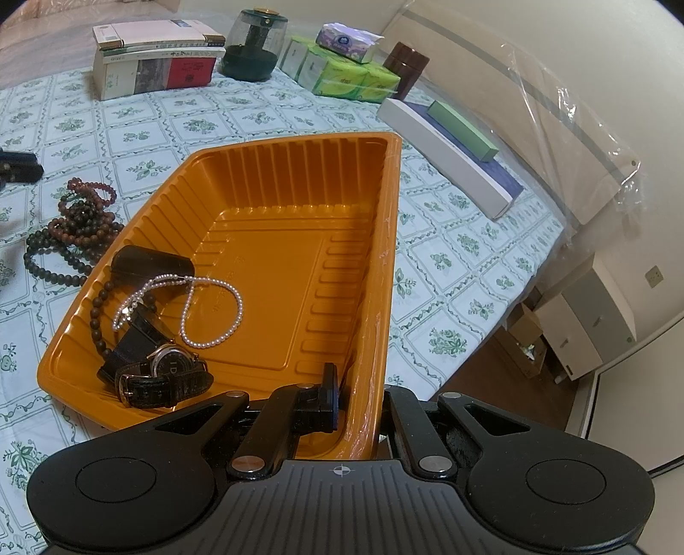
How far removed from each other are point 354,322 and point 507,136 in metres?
1.534

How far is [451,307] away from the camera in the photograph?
15.07 inches

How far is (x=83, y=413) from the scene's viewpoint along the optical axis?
0.376ft

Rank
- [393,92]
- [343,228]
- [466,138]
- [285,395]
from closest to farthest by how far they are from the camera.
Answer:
[285,395] → [343,228] → [466,138] → [393,92]

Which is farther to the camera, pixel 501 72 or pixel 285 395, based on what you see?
pixel 501 72

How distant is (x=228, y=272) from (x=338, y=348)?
11.8cm

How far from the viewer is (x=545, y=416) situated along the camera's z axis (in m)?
1.120

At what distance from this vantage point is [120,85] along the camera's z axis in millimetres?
349

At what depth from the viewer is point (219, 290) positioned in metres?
0.238

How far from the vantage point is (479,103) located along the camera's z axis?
1284mm

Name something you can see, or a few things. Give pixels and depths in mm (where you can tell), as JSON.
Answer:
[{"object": "black case", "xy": [152, 265], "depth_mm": 210}, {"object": "floor", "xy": [491, 366], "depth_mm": 1136}, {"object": "dark jar", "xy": [254, 51], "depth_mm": 499}, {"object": "orange tray", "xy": [384, 265], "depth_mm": 141}, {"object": "wristwatch", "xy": [164, 376]}, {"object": "pearl necklace", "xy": [210, 316]}]

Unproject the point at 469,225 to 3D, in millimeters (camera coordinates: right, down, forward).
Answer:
(228, -125, 526)

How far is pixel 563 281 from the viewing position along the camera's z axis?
125.5cm

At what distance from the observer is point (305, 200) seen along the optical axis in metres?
0.292

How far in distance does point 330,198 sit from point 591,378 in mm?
1747

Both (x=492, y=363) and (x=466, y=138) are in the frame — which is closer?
(x=466, y=138)

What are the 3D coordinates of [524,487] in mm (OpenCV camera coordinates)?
(33, 34, 42)

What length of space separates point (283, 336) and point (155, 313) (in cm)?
10.4
